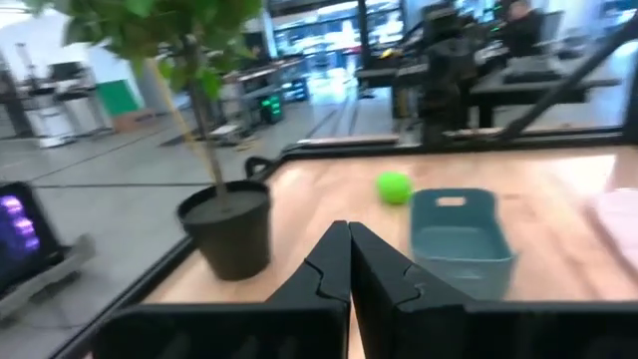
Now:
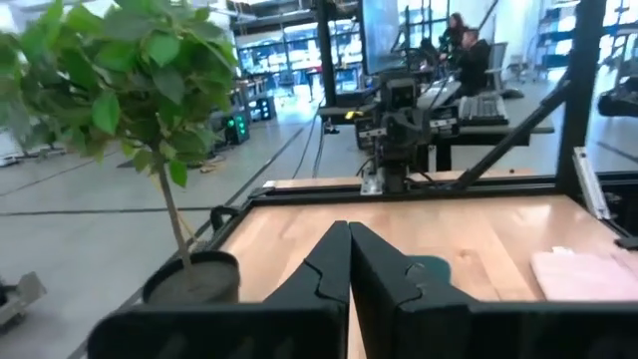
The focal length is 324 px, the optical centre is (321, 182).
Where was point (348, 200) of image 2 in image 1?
[384, 153]
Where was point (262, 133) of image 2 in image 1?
[297, 113]
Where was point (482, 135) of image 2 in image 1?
[532, 91]
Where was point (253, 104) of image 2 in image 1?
[287, 85]
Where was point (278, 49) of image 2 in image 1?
[314, 31]
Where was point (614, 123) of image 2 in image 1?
out of view
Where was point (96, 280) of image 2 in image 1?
[140, 246]
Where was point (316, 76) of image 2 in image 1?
[351, 56]
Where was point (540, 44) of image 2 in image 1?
[604, 14]
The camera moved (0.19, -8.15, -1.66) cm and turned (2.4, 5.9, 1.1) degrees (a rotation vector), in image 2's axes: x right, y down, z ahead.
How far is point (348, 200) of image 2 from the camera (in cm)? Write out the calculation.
Same point in image 1: (384, 153)
Lens distortion: small
Corrected for the turn = (384, 153) rotated by (-2.4, -5.9, -1.1) degrees = (349, 166)
Shift in y = 166 − 200 = -34 px
Pixels from centre = 166 − 182 = -16 px
Depth = (focal length × move down − pixels from centre × move ahead) ÷ shift = (324 × (-8.15) − (-16) × (-1.66)) ÷ (-34) = (-2640.6 − 26.56) ÷ (-34) = -2667.16 ÷ (-34) = 78.4 cm
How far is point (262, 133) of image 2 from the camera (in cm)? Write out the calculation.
Same point in image 1: (297, 113)
Lens distortion: small
Corrected for the turn = (297, 113) rotated by (-2.4, -5.9, -1.1) degrees = (262, 127)
Shift in y = 127 − 133 = -6 px, too small to triangulate
Depth by eye ≈ 523.3 cm
